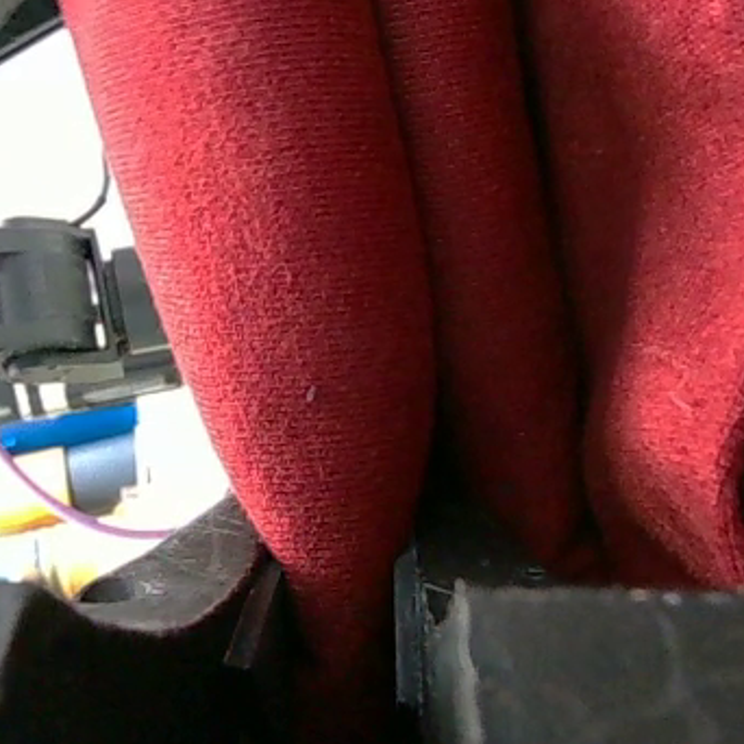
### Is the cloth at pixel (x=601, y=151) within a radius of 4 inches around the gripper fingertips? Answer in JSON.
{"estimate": true}

